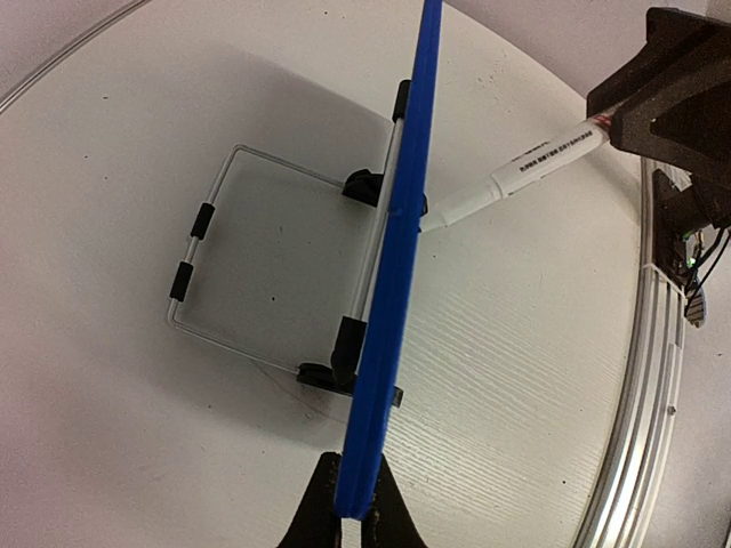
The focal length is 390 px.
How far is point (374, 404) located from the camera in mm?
66

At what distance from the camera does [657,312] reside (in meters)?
0.379

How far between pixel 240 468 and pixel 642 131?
0.286m

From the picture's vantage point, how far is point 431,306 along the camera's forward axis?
312 millimetres

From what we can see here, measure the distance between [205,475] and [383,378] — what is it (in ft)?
0.737

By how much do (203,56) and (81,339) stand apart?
0.997 ft

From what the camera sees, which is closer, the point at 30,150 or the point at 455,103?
the point at 30,150

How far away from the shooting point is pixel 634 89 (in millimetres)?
112

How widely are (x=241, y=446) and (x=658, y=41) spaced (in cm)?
32.2

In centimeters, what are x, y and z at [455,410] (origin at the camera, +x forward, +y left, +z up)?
(28.5, -7.8, -11.3)

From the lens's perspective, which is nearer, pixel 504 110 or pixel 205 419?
pixel 205 419

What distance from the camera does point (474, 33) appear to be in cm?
49.4

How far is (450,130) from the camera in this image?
393 millimetres

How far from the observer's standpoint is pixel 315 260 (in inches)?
11.82

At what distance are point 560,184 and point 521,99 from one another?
0.444 feet

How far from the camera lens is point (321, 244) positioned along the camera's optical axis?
30.7cm

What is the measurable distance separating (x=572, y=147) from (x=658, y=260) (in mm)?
443

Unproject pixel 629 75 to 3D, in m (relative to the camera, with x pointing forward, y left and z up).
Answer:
(0.113, -0.107, 0.074)

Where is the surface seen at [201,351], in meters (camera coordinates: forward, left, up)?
(0.254, 0.108, -0.059)

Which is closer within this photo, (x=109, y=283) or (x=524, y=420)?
(x=109, y=283)

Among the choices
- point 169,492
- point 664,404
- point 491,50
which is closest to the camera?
point 169,492

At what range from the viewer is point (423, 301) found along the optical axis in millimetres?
311

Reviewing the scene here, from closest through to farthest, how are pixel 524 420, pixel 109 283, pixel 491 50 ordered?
pixel 109 283
pixel 524 420
pixel 491 50
